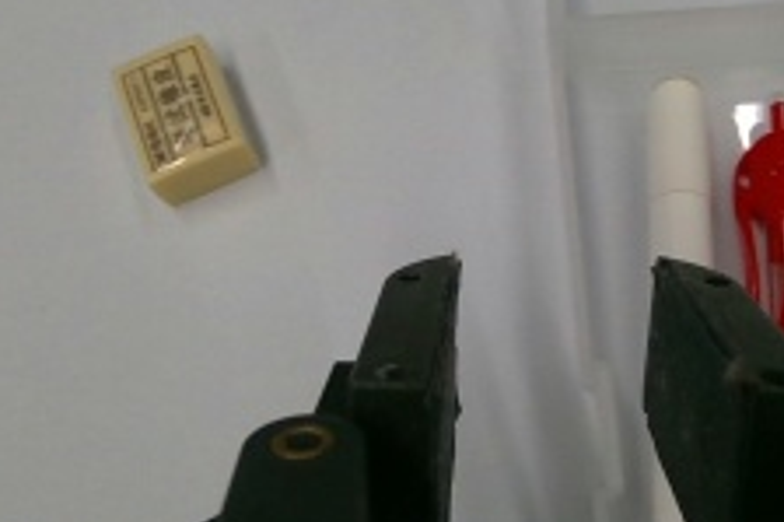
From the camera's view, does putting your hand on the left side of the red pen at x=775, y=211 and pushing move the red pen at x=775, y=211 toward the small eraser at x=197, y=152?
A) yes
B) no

B

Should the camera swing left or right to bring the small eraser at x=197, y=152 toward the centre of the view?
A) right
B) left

B

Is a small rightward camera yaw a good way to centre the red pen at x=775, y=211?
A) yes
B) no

A

